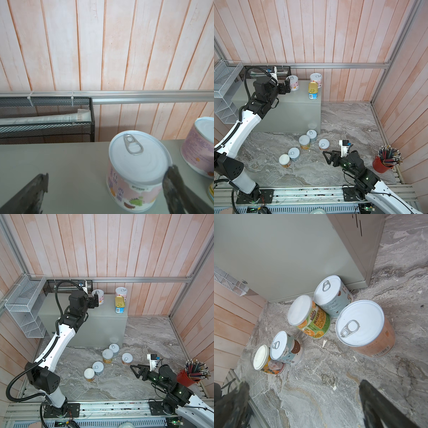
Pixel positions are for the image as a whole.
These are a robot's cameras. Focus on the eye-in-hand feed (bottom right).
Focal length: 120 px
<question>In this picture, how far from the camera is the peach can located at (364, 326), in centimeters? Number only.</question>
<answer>18.9</answer>
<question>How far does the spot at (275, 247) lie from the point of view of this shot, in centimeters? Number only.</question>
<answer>26.0</answer>
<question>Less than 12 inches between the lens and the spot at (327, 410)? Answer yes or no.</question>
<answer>yes</answer>
